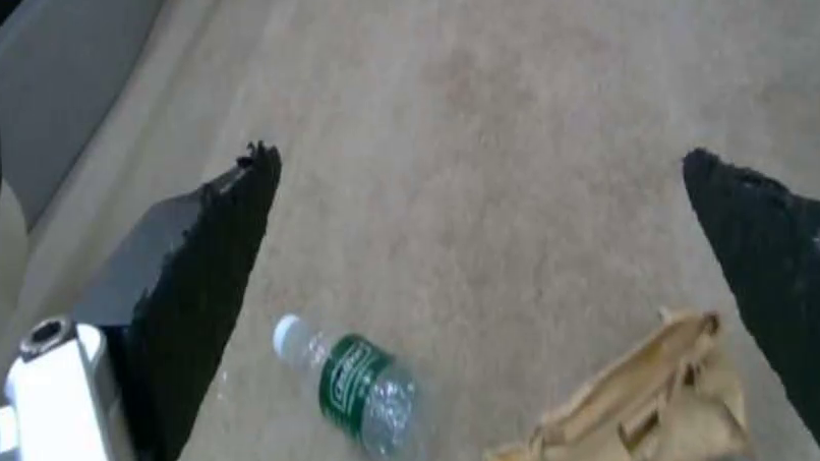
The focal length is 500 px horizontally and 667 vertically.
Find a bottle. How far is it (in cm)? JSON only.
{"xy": [368, 395], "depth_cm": 37.5}
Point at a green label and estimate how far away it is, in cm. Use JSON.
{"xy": [355, 364], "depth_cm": 39.3}
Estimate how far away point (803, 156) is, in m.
0.413
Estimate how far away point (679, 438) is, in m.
0.320
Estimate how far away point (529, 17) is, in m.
0.635
